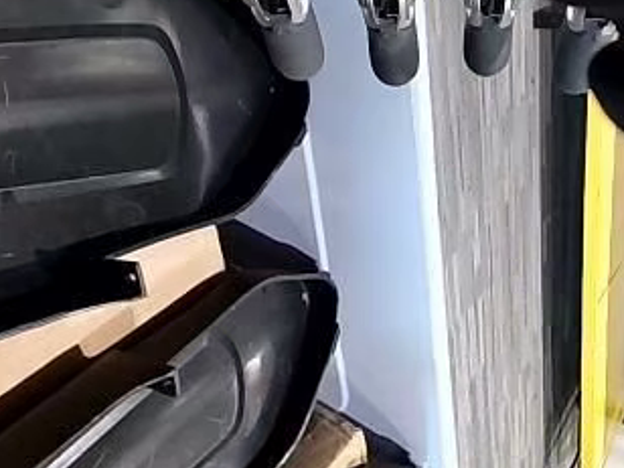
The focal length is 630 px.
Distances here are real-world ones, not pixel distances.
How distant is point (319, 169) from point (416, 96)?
0.286 ft

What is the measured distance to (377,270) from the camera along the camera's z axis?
0.442m

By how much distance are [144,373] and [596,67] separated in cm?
28.2

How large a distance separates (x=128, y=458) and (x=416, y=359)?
0.195m

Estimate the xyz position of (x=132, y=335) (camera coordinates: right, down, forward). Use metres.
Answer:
(-0.090, 0.052, 0.356)

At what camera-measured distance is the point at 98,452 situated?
0.343m

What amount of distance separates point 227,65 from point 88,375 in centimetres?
18.3

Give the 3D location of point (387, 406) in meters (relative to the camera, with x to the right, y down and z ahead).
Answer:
(0.058, 0.130, 0.483)

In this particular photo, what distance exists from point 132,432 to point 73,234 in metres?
0.112

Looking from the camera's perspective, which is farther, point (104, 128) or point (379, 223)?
point (379, 223)

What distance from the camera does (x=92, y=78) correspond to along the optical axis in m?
0.315

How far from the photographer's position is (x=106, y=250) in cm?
31.8

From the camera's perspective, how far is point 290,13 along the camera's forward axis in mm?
146

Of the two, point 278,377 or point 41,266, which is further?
point 278,377

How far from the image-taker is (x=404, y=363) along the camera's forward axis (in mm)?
461

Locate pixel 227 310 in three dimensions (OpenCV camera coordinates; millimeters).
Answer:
(-45, 42, 371)

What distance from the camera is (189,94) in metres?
0.363

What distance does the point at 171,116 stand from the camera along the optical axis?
35.4 centimetres

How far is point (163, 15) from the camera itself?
0.340 metres

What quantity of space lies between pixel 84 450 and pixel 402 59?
0.259 metres
